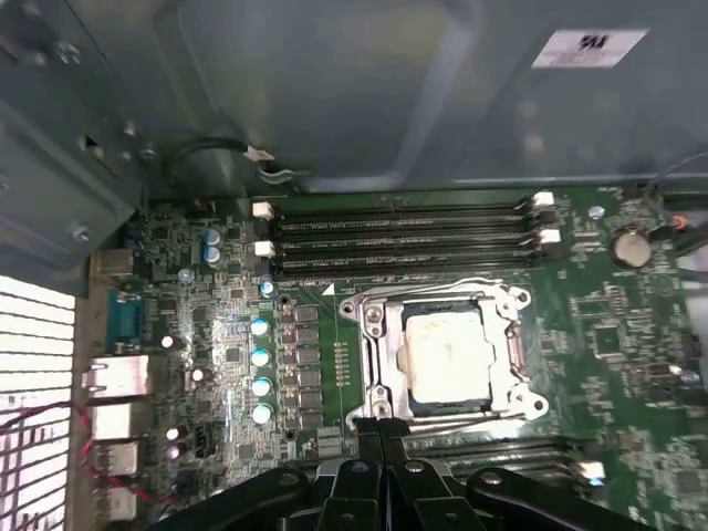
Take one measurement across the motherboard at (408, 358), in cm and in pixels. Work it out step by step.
Physical size ~ 30.7 cm
Opposite edges: (94, 358), (699, 358)
Size in pixels = 699 - 94 = 605 px
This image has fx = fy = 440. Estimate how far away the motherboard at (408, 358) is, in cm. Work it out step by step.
Distance from the camera = focal length * physical size / size in pixels = 440 * 30.7 / 605 = 22.3 cm
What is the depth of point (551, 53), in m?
0.142
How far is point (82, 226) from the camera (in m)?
0.157
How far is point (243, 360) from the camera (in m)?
0.218
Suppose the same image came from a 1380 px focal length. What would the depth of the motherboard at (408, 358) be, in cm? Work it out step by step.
Distance from the camera = focal length * physical size / size in pixels = 1380 * 30.7 / 605 = 70.0 cm
